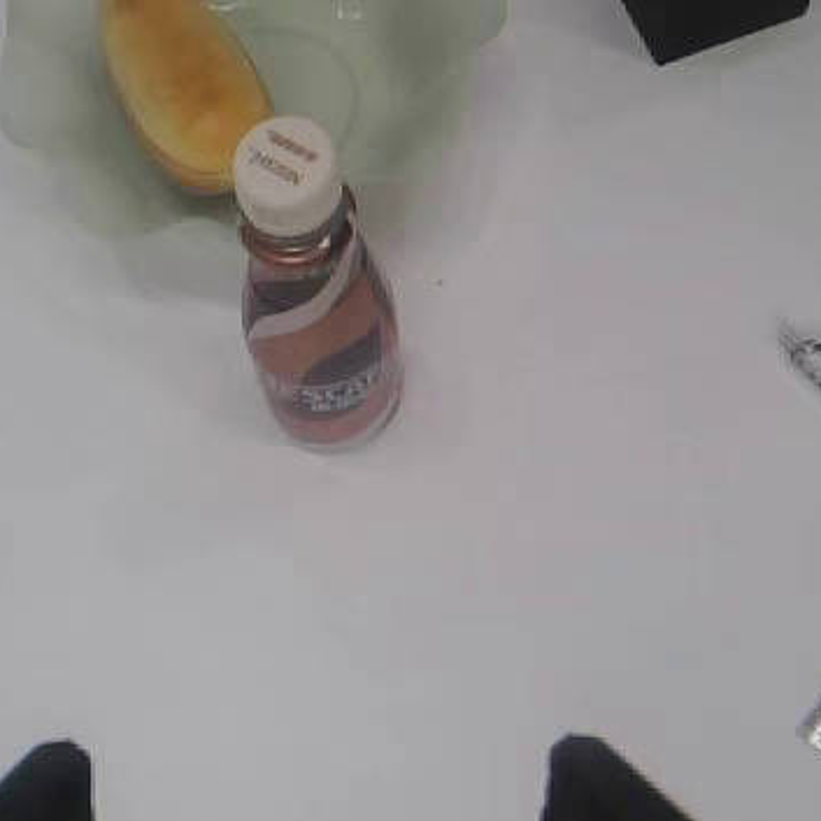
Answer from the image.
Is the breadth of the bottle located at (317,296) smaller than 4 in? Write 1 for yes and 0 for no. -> 1
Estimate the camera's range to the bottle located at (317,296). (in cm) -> 37.7 cm
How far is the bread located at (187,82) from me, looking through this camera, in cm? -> 47.5 cm
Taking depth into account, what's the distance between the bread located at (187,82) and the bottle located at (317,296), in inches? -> 6.1 in
